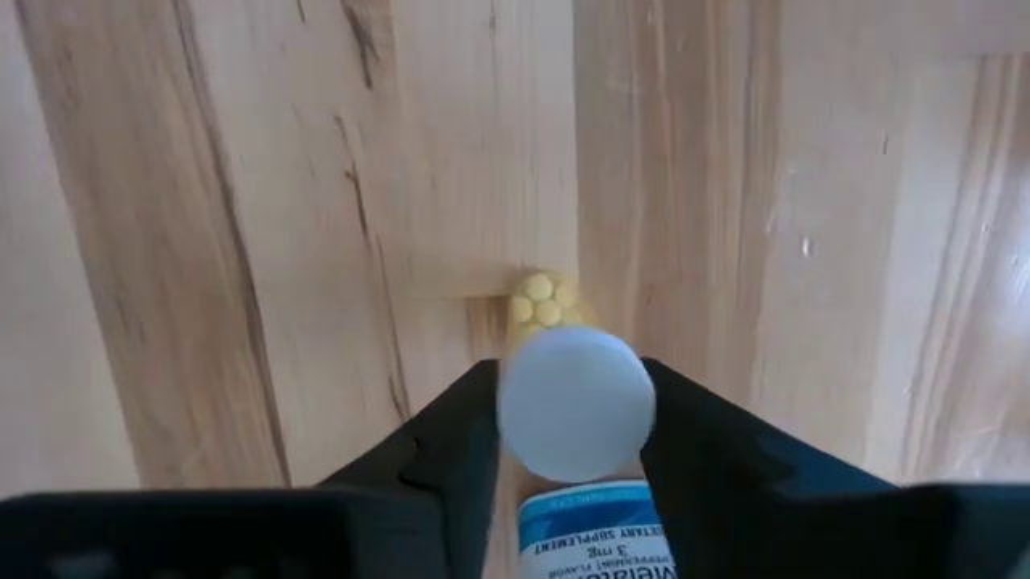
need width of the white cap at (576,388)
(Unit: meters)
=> 0.025 m.
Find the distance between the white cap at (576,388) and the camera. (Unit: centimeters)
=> 8.5 cm.
